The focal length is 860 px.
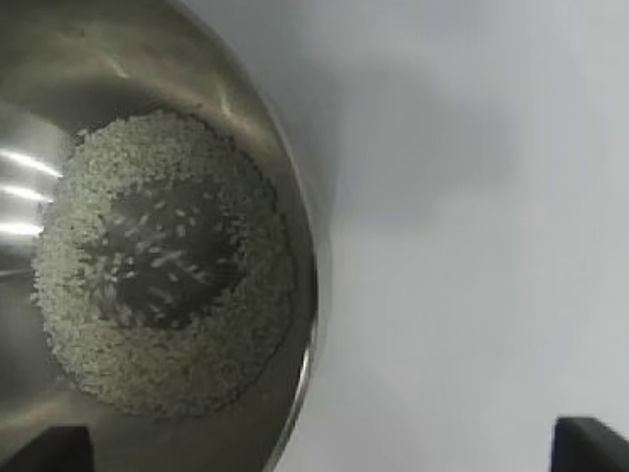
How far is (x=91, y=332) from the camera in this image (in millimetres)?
377

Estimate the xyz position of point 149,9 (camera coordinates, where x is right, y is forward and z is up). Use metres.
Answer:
(-0.057, 0.303, 0.079)

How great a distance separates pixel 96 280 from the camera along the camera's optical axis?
14.95 inches

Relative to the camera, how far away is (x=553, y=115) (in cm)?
32.6

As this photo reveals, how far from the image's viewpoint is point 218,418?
353mm

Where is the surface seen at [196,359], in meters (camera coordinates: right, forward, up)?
(-0.050, 0.367, -0.053)

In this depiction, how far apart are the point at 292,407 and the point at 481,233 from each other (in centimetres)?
10.5

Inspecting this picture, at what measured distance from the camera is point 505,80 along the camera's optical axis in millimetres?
332

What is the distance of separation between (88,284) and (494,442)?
0.185 metres

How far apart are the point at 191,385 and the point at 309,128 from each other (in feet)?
0.390

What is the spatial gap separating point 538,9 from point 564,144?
0.051 m

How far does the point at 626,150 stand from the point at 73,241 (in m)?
0.230

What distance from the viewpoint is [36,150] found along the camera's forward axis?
0.369 m

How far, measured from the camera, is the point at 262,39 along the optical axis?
0.364 m

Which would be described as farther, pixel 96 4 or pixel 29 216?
pixel 29 216

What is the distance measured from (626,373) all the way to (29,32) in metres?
0.255

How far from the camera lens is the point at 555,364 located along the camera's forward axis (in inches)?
12.78

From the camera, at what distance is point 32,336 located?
1.216ft

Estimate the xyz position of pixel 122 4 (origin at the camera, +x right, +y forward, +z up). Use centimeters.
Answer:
(-6.8, 31.0, 8.2)

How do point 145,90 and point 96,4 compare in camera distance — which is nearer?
point 96,4
